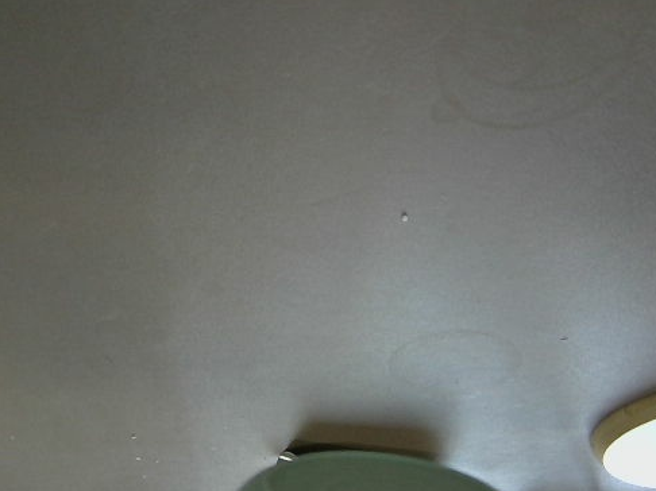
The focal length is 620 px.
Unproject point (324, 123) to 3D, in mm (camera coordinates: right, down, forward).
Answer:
(-1, -41, 211)

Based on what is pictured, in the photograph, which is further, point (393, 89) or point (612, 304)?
point (612, 304)

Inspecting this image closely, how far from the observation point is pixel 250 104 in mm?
205

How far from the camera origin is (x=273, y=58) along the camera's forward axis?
191mm

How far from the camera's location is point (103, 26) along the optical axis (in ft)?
0.598

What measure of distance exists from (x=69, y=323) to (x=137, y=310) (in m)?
0.039

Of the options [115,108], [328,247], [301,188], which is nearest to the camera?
[115,108]

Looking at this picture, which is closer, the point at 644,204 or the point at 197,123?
the point at 197,123

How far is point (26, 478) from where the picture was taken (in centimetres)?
49.0

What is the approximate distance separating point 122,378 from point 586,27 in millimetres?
295

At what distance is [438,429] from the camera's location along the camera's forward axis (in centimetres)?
40.4

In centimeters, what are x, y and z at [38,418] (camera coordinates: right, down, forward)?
(-19.0, 11.4, 40.2)

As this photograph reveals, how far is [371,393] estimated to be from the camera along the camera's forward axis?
14.38 inches

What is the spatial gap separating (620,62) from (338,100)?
0.282 feet

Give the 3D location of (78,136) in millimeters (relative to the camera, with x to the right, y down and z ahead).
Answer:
(-88, -38, 216)

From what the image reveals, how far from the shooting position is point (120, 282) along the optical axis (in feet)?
0.930

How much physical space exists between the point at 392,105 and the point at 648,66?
78mm

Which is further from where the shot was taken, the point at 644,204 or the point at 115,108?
the point at 644,204

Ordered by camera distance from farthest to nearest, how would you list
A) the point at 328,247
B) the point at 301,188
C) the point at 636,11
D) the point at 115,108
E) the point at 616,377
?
the point at 616,377, the point at 328,247, the point at 301,188, the point at 115,108, the point at 636,11

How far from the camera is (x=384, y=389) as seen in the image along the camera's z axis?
36.2 cm

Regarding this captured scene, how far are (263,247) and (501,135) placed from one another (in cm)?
10.5

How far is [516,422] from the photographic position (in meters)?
0.393

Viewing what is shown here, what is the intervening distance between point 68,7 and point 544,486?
0.458 meters
